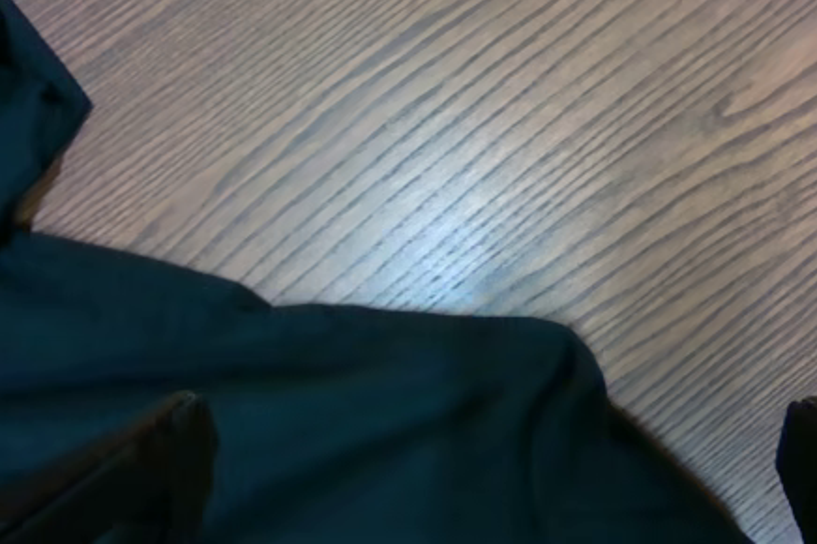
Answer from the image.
Advance the TCP 9.1 centimetres along its approach direction: would it remain short of the fabric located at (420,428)?
Yes.
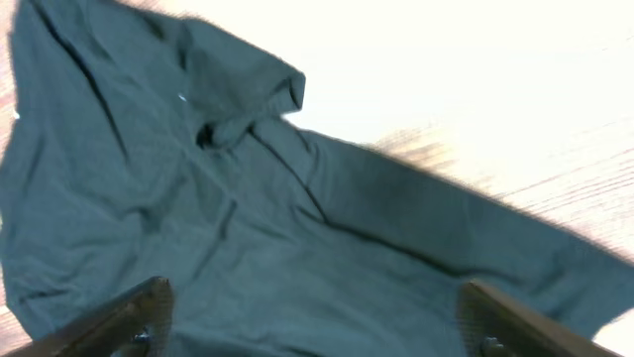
Advance the TCP 30 centimetres along its approach direction: would it remain short of the black garment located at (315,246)?
No.
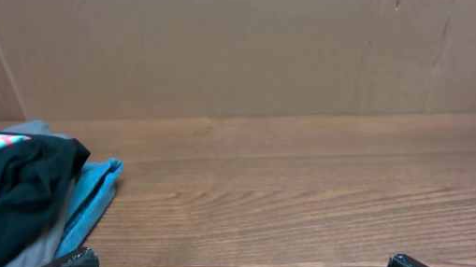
Advance the TCP 6.5 centimetres along its approach direction: would it remain short of the black garment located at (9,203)?
Yes.
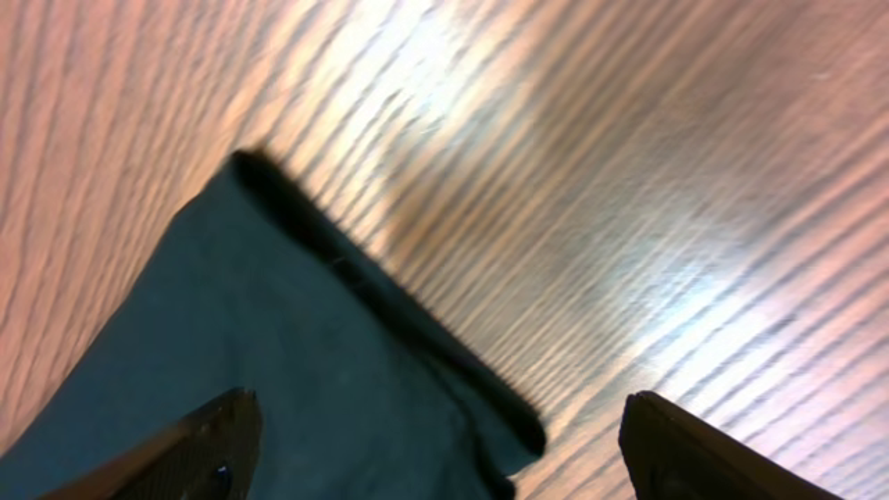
Advance the TCP 12 centimetres along its approach direction: would it remain short of the dark cloth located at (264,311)?
No.
